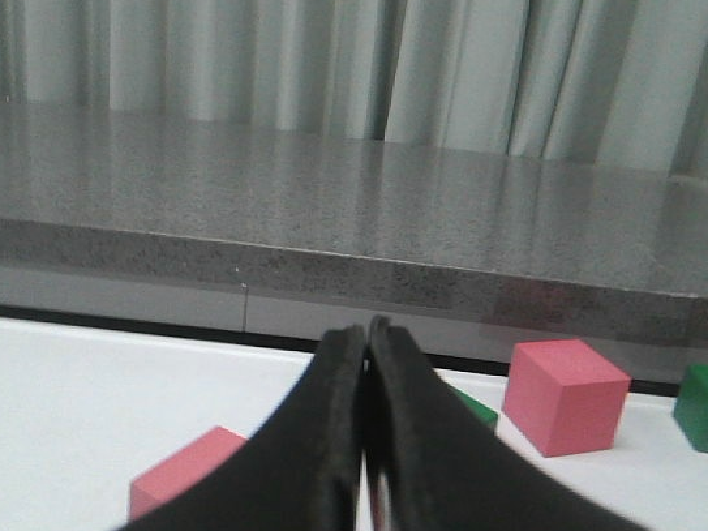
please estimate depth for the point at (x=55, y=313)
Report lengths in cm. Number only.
58.1
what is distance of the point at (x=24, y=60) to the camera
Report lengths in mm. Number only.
1094
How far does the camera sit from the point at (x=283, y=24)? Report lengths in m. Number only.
1.034
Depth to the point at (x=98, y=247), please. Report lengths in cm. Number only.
55.2
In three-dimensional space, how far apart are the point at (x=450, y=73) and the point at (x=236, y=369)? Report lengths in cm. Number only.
72.0
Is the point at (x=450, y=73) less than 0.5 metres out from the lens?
No.
